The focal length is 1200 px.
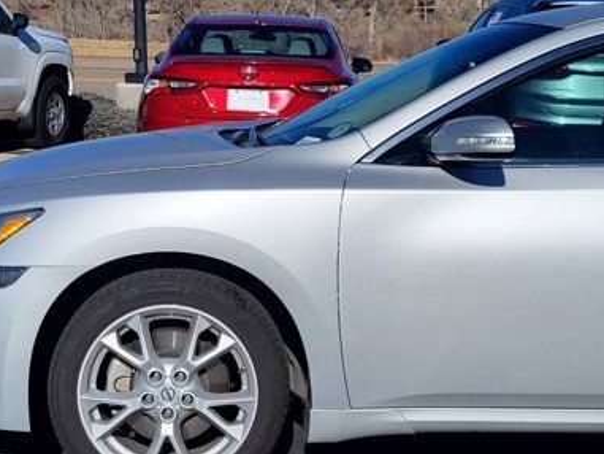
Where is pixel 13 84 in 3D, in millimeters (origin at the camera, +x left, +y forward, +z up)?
(3040, 12696, 1496)

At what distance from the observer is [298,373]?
4.13 m

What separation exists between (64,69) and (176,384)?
34.0 ft

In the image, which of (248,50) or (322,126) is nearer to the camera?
(322,126)

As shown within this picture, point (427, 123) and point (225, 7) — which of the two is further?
point (225, 7)

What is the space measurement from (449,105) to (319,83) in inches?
194

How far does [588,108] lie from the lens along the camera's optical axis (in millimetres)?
4235

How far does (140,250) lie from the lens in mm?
3925

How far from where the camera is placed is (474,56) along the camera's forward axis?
4.38m

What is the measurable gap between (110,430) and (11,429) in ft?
1.08

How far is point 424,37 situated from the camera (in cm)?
3293

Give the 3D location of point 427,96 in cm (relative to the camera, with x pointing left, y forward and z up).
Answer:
(-43, 412, 45)

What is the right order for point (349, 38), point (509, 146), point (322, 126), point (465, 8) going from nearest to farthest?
1. point (509, 146)
2. point (322, 126)
3. point (349, 38)
4. point (465, 8)

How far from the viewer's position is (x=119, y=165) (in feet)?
13.8

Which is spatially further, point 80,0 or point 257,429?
point 80,0

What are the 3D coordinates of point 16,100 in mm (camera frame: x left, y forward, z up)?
(3033, 12808, 1341)

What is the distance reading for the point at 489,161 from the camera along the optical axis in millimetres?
3989

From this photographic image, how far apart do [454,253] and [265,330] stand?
2.21ft

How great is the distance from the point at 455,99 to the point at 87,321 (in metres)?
1.44

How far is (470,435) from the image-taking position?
15.7 ft

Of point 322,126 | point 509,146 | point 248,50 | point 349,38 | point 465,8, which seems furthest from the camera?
point 465,8

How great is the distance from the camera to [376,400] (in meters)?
3.99

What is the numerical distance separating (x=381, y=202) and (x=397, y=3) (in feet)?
139
